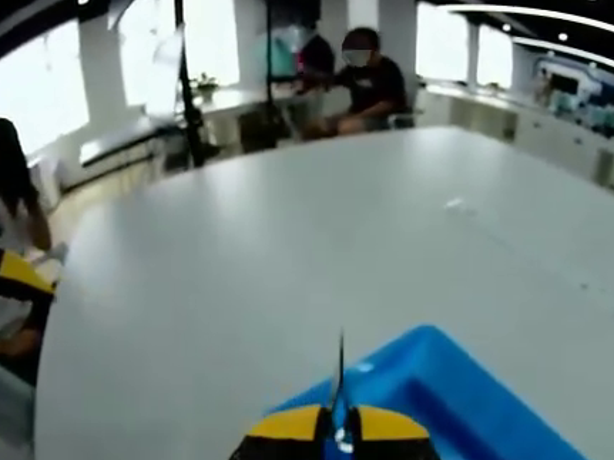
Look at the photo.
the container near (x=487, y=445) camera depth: 12.3 cm.
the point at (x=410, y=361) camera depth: 17.3 cm.
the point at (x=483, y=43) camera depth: 389.7 cm.
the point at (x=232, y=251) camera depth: 35.5 cm.
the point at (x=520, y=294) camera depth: 25.1 cm.
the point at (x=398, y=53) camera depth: 314.8 cm.
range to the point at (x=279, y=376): 20.6 cm.
